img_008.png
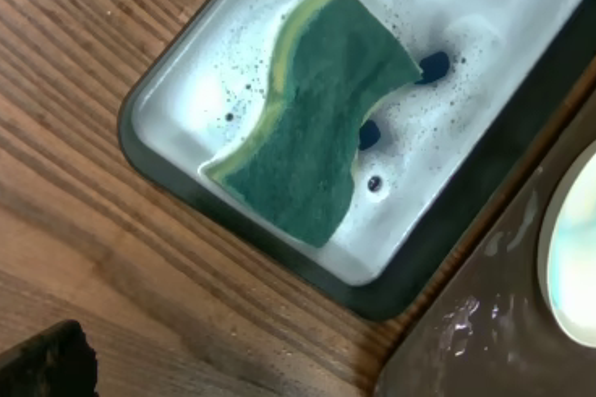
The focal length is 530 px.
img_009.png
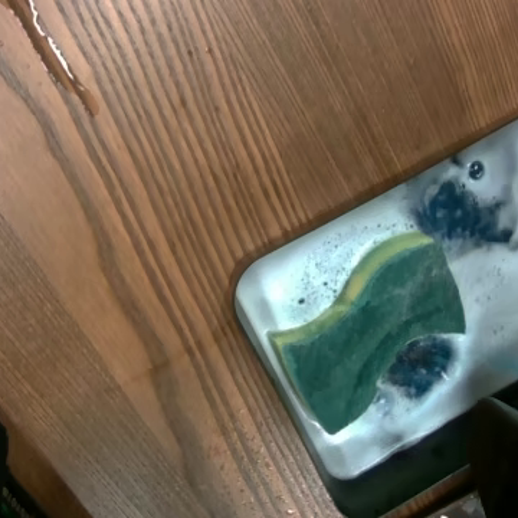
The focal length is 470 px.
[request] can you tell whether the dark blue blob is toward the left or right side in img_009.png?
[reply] Right
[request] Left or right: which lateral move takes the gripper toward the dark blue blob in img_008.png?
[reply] Right
